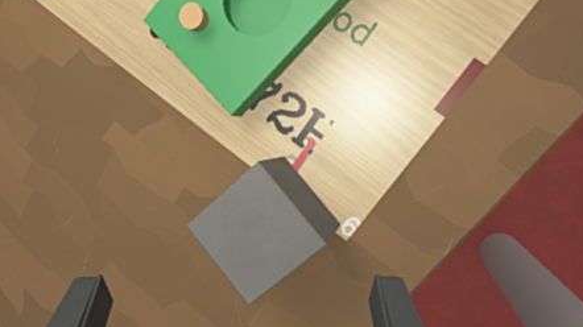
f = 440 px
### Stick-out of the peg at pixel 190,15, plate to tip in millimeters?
approx. 8 mm

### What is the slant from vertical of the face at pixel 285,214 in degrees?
approx. 90°

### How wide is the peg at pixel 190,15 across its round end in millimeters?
approx. 14 mm

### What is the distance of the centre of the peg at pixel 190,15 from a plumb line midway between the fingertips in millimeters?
approx. 128 mm

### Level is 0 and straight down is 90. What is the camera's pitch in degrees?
approx. 76°

